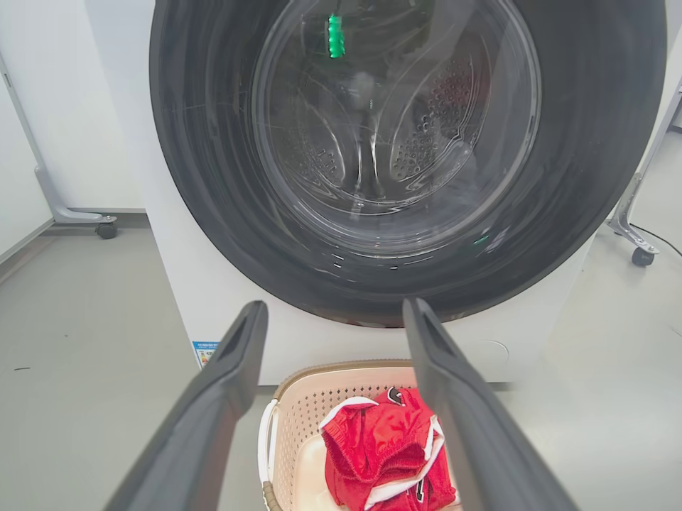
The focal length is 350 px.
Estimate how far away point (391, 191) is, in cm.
47.0
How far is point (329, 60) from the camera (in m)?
0.388
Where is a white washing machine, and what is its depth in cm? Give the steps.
Position in the image: (385, 144)
Edge pixels: (142, 192), (621, 192)
Apparent size = 621 − 142 = 479 px
Real size ≈ 55.3 cm
Depth = focal length × real size / apparent size = 350 × 55.3 / 479 = 40.4 cm
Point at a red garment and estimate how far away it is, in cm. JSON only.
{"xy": [385, 467], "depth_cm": 42.1}
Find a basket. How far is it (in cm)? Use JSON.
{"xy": [312, 391], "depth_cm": 51.8}
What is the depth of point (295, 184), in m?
0.451
